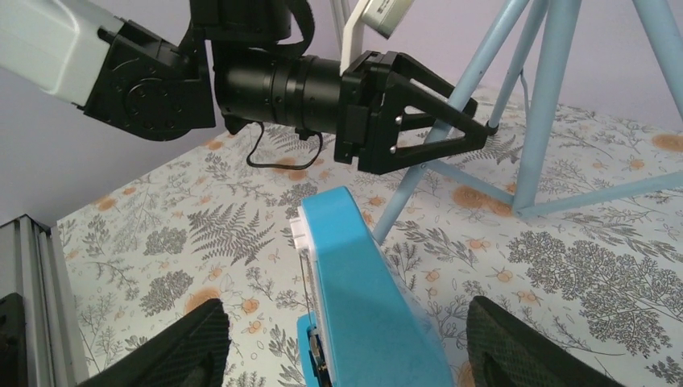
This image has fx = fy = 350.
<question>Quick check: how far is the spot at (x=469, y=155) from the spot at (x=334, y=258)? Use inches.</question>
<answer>Somewhere around 15.5in.</answer>
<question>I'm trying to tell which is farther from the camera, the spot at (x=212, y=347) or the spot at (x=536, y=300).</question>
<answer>The spot at (x=536, y=300) is the farther one.</answer>
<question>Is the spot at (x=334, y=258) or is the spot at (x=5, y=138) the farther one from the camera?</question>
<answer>The farther one is the spot at (x=5, y=138).</answer>
